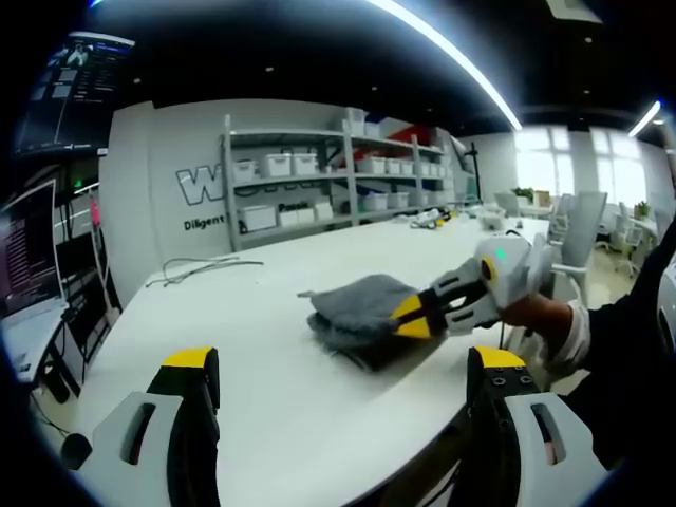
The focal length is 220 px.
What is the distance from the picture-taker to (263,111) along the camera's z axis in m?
2.565

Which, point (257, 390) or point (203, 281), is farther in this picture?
point (203, 281)

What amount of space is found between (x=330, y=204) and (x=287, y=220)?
66.9 cm

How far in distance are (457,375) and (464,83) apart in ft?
14.131

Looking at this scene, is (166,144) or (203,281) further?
(166,144)

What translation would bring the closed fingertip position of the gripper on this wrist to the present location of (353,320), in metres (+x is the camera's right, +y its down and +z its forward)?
(0.017, 0.036, 0.157)

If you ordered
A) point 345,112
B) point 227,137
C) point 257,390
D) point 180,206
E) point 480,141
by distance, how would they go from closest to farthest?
1. point 257,390
2. point 227,137
3. point 180,206
4. point 345,112
5. point 480,141

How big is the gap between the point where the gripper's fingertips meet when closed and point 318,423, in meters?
0.146

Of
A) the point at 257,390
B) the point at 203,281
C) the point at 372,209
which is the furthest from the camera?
the point at 372,209

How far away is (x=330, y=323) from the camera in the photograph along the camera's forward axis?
0.337m

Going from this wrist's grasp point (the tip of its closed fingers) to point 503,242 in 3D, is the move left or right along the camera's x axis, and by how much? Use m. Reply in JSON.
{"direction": "right", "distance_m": 0.158}

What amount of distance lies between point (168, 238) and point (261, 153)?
1.612 metres

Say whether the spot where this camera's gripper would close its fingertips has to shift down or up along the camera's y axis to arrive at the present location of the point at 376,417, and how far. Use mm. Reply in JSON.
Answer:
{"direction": "down", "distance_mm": 123}

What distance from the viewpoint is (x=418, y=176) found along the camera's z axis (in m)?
3.649

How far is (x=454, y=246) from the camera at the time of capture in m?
0.814

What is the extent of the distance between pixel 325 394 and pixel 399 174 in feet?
11.828

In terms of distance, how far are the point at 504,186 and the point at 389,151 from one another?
11.100 feet

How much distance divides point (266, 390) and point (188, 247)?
2702 millimetres

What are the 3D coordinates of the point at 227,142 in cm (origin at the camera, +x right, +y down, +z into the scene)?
(-114.3, -111.2, 183.4)

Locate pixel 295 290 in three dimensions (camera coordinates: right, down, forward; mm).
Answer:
(-118, 95, 555)

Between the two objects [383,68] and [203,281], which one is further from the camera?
[383,68]

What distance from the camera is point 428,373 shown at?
0.242m

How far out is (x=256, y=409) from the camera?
203mm

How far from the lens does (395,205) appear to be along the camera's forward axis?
3.600 m

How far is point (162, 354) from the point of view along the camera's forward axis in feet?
0.921

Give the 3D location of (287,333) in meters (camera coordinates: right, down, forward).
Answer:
(-0.095, 0.140, 0.369)

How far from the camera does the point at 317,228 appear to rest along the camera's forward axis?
10.531 feet
